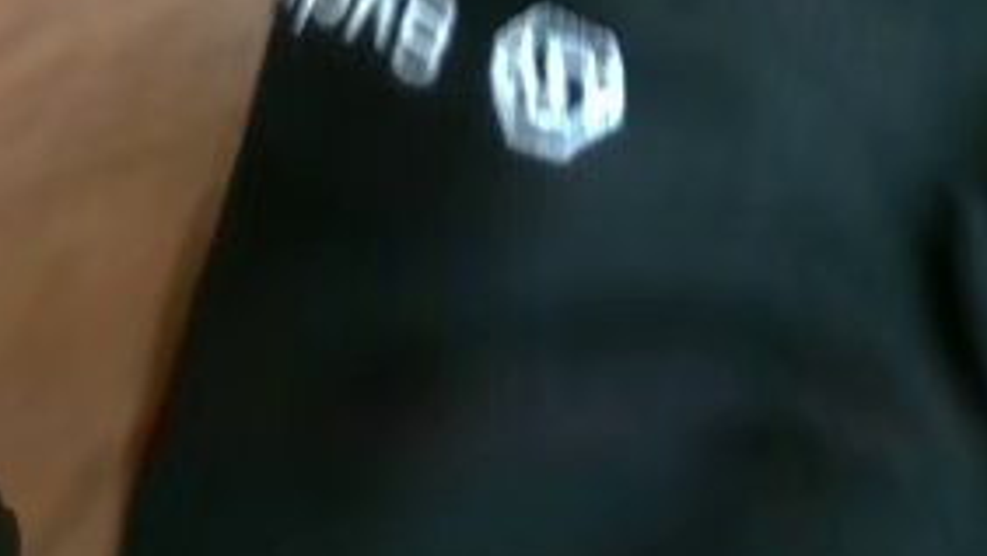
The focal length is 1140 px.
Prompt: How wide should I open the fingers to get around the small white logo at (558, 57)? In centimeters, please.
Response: About 1.8 cm.

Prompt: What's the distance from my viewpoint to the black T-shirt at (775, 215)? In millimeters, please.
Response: Estimated at 161 mm.

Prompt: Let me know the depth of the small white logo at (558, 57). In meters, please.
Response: The depth is 0.154 m.

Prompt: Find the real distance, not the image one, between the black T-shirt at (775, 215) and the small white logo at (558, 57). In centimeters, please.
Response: Looks like 3.8 cm.

